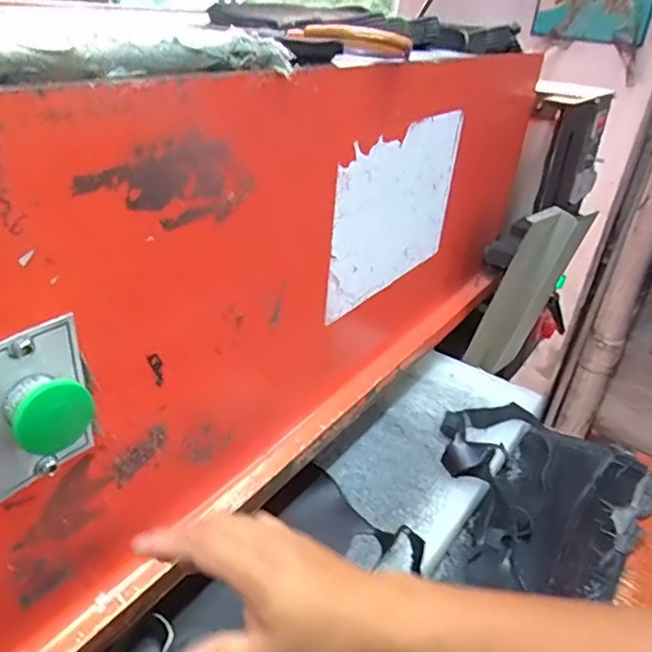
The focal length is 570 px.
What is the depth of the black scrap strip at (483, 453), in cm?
68.6
